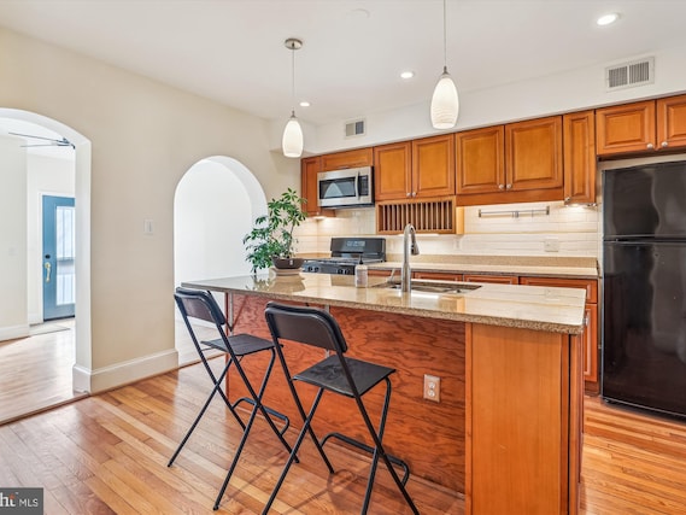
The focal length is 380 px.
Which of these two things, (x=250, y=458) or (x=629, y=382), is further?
(x=629, y=382)

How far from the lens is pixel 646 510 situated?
1.66 meters

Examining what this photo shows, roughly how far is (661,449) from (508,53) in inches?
108

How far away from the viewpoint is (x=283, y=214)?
4.55 metres

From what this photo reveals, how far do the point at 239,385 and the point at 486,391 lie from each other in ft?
6.04

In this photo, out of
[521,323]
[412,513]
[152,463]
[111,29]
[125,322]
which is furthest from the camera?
[125,322]

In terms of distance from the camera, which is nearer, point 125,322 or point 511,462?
point 511,462

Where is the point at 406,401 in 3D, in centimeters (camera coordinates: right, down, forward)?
(32, 71, 187)

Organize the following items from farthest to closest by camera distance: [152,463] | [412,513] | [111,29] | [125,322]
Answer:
[125,322] → [111,29] → [152,463] → [412,513]

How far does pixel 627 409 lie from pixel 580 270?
3.41ft

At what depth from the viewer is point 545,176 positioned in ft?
10.7

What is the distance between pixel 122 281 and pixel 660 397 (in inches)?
159

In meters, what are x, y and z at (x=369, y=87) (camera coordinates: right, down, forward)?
(0.24, -1.55, 3.46)

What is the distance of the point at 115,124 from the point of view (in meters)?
3.06

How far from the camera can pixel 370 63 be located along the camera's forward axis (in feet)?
9.79

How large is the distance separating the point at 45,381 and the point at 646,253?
4.70 metres

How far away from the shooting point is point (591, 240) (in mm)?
3359

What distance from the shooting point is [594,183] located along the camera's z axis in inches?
121

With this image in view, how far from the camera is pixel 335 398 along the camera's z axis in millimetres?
2151

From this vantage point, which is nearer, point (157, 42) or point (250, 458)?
point (250, 458)

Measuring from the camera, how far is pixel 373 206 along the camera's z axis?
4.46m

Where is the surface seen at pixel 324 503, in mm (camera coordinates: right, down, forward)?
(-80, 1096, 1697)

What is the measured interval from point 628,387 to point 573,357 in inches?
75.5
